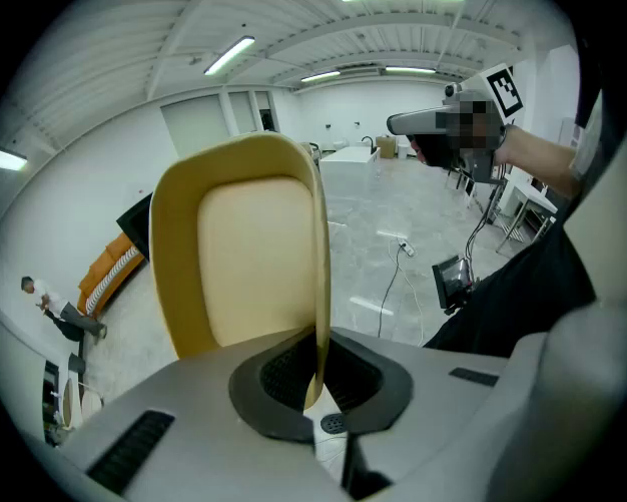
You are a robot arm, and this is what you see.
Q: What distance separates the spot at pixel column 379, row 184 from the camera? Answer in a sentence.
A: It's roughly 2.57m from the lens.
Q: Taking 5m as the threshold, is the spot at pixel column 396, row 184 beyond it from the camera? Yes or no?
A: No.
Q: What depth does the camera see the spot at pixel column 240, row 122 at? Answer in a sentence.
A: The depth is 3.16m.
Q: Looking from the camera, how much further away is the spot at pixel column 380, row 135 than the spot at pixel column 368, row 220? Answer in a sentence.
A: The spot at pixel column 380, row 135 is 2.17m farther back.
